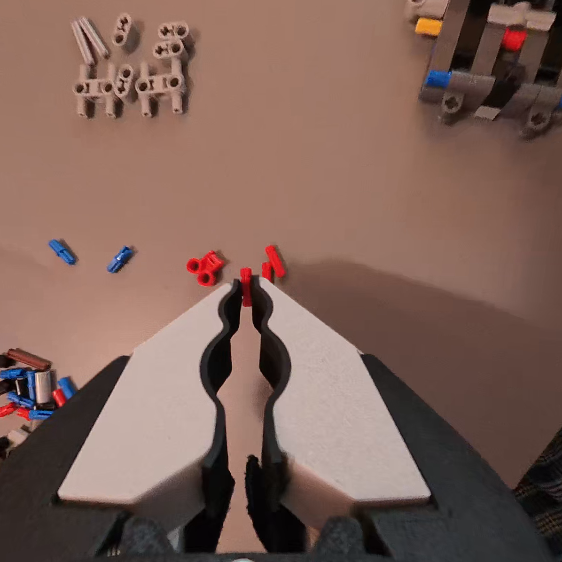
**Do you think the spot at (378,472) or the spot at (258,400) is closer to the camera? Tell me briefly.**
The spot at (378,472), I think.

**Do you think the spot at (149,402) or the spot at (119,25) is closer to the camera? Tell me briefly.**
The spot at (149,402), I think.

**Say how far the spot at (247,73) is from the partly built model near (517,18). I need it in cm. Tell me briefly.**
Roughly 10.9 cm in a straight line.

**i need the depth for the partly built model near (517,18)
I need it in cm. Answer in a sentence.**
The camera is 16.9 cm from the partly built model near (517,18).

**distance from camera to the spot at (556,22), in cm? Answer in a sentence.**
It's roughly 17.3 cm from the lens.

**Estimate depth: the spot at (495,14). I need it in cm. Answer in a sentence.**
The camera is 16.9 cm from the spot at (495,14).

